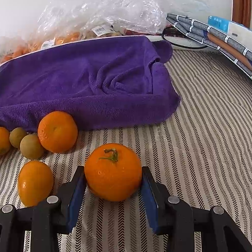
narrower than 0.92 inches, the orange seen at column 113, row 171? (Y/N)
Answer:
N
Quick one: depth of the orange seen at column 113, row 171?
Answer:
96 millimetres
